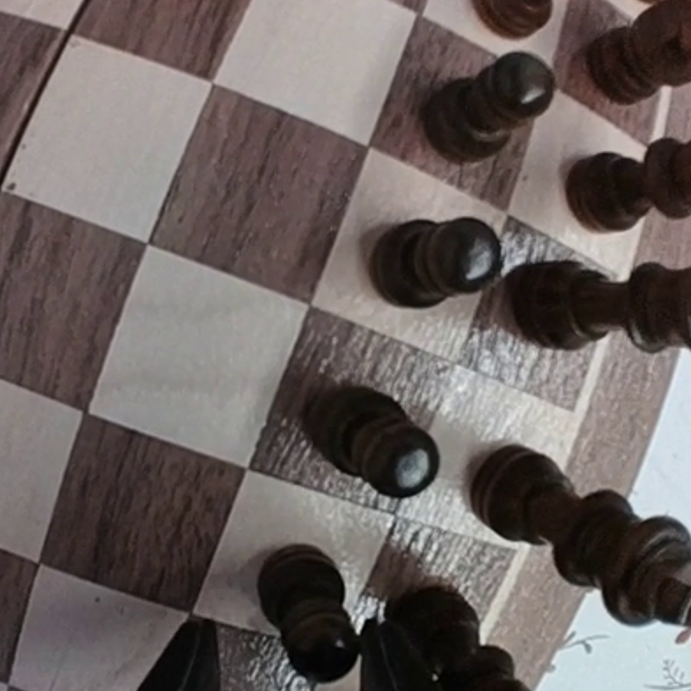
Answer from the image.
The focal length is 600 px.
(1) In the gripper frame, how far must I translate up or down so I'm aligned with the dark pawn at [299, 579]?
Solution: 1 cm up
